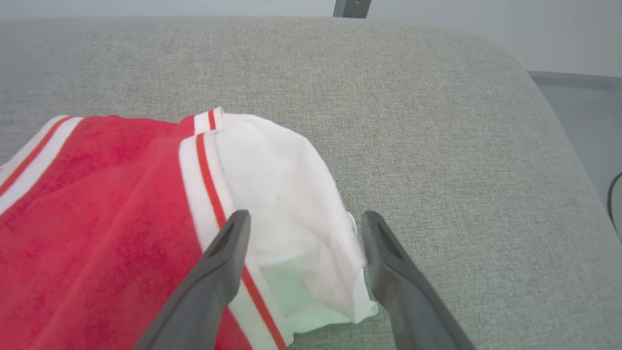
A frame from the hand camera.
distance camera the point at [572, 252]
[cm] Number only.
18.3
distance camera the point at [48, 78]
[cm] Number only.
18.8
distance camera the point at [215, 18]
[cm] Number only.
26.3
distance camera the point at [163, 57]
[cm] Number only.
21.2
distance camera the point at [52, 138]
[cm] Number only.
14.0
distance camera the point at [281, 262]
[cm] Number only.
11.3
